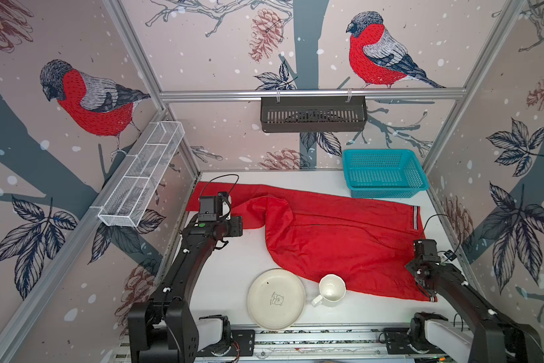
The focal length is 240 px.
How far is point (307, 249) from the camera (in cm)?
95.3
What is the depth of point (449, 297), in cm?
55.9
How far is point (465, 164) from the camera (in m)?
0.955
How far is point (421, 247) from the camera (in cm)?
72.0
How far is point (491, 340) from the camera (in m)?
0.411
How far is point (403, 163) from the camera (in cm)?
120.4
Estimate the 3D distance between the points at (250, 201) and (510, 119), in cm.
89.8
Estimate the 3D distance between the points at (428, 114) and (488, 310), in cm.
83.7
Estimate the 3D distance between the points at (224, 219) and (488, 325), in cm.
66.4
